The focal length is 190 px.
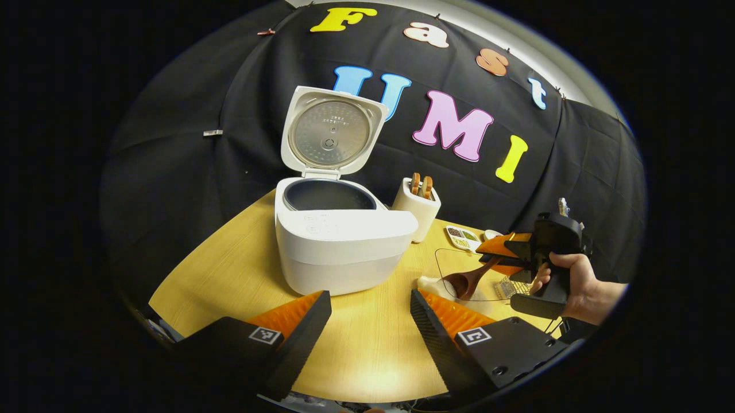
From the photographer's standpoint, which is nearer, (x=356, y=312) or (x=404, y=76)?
(x=356, y=312)

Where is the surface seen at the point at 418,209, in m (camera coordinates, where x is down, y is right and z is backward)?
(-0.002, 0.149, -0.524)

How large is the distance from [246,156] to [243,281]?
694 mm

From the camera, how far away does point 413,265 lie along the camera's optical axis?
48.5cm

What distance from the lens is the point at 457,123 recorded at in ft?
2.223

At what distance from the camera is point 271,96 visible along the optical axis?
1.912ft

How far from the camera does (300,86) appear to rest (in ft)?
0.957

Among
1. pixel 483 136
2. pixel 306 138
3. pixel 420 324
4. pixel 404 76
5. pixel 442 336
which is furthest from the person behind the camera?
pixel 483 136

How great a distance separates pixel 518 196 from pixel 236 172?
1.572 meters

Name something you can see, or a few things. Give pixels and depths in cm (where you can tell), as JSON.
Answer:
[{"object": "wooden spoon", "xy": [468, 280]}, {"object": "white rice cooker", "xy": [339, 246], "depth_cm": 23.3}, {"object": "wooden table", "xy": [367, 350]}]

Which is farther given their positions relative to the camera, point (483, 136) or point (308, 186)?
point (483, 136)

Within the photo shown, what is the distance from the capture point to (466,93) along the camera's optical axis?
60.1cm

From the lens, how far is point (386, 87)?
61.3cm

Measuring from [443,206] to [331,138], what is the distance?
670mm

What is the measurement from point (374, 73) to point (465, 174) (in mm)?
682

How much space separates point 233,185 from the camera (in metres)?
0.728

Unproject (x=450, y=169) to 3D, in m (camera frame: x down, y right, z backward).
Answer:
(-0.216, 0.386, -0.780)

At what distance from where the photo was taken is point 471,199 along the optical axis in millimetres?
850
